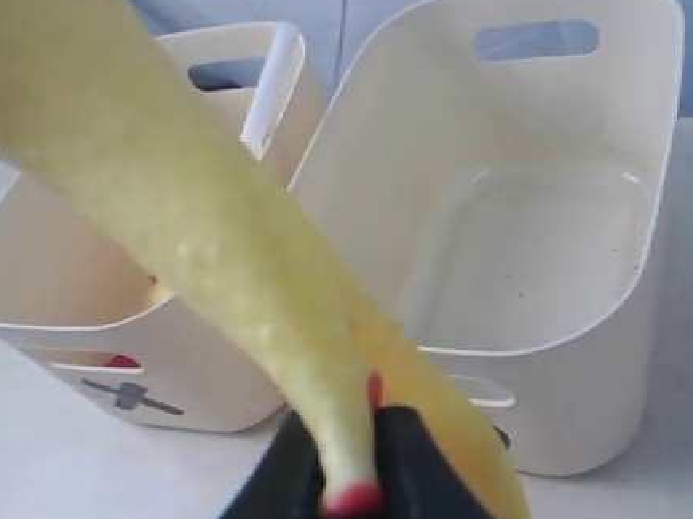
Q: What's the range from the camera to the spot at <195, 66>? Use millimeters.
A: Maybe 602 mm.
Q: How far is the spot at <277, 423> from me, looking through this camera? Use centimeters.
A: Roughly 50.8 cm from the viewpoint.
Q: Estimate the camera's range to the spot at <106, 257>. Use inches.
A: I'd say 22.4 in.
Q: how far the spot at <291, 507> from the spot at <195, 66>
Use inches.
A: I get 21.8 in.
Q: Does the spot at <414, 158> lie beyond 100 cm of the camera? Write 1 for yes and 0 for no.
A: 0
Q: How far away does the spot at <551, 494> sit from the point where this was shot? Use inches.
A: 16.3 in.
